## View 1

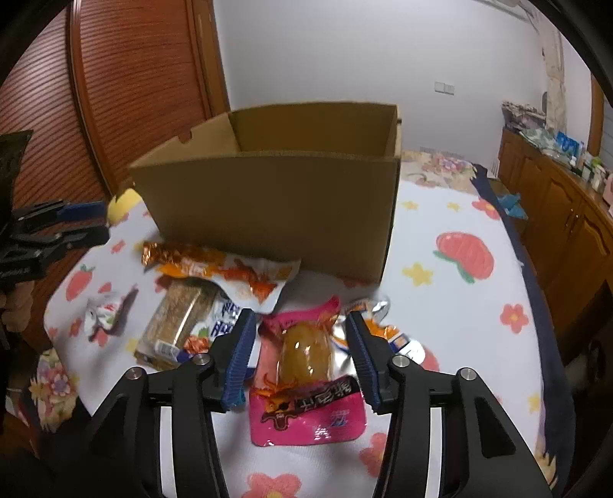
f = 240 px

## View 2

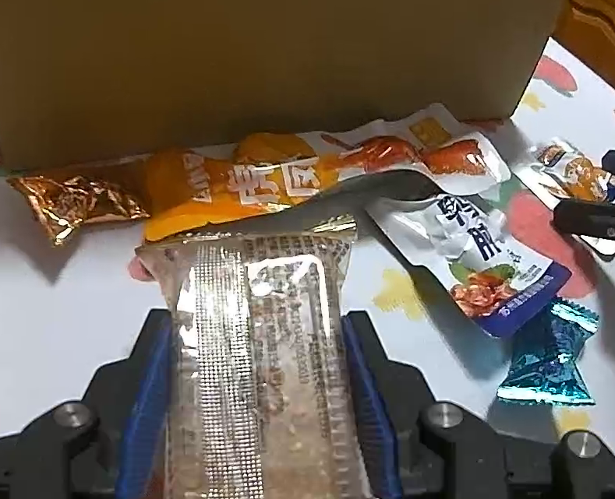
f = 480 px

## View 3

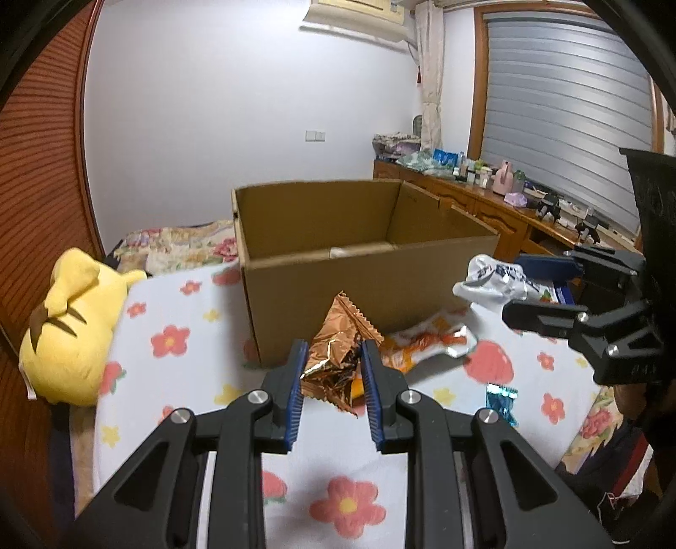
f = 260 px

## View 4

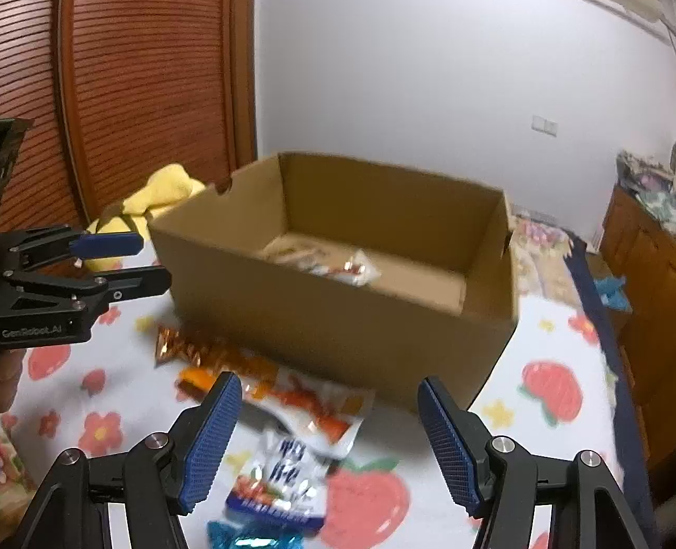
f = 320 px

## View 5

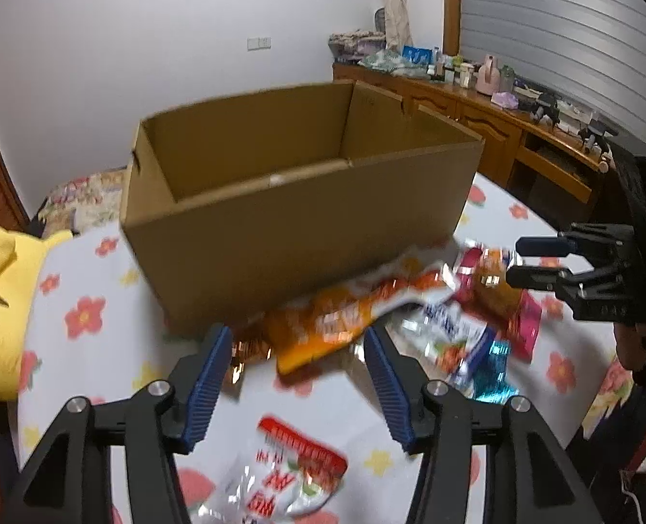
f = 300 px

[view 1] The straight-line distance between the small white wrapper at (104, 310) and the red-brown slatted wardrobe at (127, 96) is 0.940 meters.
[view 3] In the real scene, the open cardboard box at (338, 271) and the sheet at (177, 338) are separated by 0.213 meters, point to point.
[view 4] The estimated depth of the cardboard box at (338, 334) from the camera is 0.224 meters.
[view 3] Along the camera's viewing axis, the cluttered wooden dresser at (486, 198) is 1.279 meters out.
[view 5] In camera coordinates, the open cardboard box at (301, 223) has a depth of 0.192 meters.
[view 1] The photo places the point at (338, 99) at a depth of 1.659 meters.
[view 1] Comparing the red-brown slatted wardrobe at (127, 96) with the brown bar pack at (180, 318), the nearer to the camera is the brown bar pack.
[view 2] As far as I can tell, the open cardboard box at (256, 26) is 0.179 meters from the camera.
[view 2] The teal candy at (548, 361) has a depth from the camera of 0.156 meters.
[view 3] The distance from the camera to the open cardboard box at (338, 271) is 0.208 meters.
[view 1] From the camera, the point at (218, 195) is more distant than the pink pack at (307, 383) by 0.071 meters.
